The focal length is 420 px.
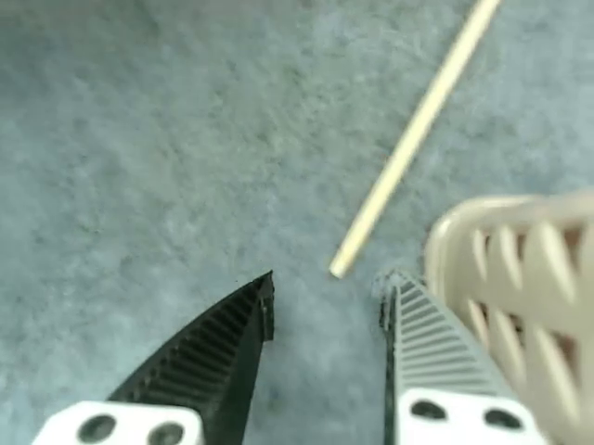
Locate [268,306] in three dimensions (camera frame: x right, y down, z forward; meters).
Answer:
(-0.009, 0.026, 0.128)

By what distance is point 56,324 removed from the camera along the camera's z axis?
160 mm

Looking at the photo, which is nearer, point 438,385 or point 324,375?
point 438,385

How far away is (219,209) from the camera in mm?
158

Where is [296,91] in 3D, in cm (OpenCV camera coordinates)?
(0.0, -4.9, 15.8)

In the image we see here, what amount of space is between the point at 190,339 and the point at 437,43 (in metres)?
0.133

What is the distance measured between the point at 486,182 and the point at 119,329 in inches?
5.79

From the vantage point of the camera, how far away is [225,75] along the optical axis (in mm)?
159

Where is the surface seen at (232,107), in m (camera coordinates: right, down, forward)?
(-0.024, -0.044, 0.159)

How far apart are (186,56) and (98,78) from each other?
3.5cm

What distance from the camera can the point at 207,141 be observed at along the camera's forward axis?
0.159 m

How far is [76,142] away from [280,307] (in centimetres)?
10.0

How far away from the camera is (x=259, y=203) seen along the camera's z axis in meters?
0.157

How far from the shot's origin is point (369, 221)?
154 millimetres

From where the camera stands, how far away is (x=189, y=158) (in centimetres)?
15.9

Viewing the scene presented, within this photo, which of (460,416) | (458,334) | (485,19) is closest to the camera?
(460,416)

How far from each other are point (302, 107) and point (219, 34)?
42 mm

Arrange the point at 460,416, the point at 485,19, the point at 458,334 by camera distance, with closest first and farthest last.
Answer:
the point at 460,416 < the point at 458,334 < the point at 485,19

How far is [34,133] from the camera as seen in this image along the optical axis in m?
0.162

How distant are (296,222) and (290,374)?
2.21 inches

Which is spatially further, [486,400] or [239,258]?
[239,258]

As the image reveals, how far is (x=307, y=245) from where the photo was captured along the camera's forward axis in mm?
156

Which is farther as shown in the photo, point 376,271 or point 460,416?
point 376,271
